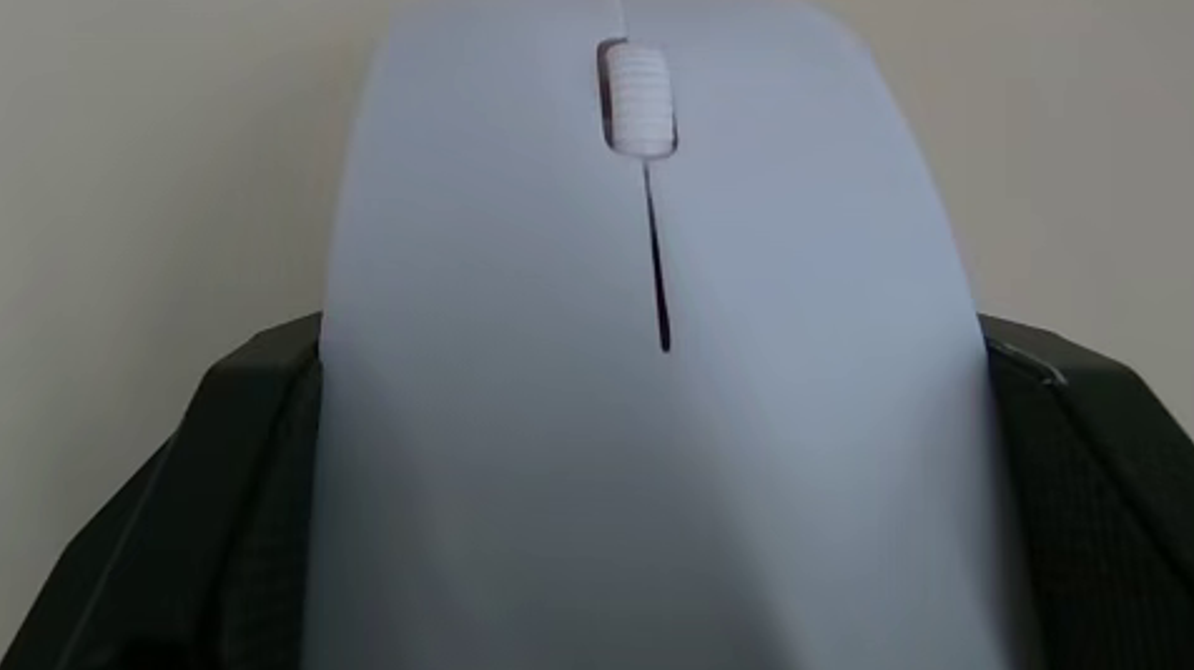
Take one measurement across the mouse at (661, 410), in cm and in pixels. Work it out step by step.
Actual size ≈ 5.6 cm
Endpoints: (322, 410), (992, 410)
Apparent size = 992 - 322 = 670 px
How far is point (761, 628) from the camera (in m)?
0.071
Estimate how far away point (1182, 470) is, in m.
0.067
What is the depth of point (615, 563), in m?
0.073
